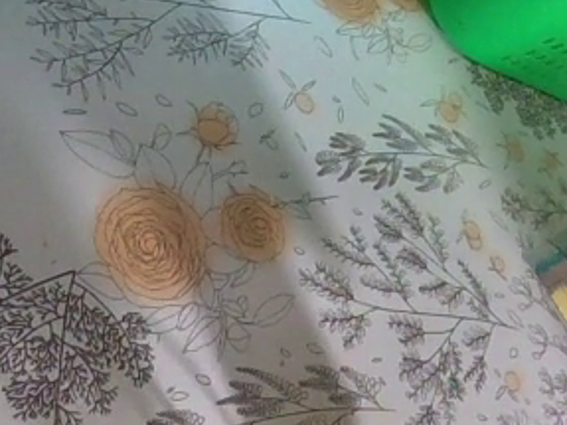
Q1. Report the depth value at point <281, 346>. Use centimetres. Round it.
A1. 26

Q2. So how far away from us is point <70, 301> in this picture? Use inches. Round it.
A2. 9

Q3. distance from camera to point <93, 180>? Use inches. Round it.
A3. 10

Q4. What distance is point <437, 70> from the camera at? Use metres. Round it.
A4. 0.38

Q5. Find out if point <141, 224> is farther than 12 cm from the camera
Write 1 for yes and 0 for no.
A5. 1

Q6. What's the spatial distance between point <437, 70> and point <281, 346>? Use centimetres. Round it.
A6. 18

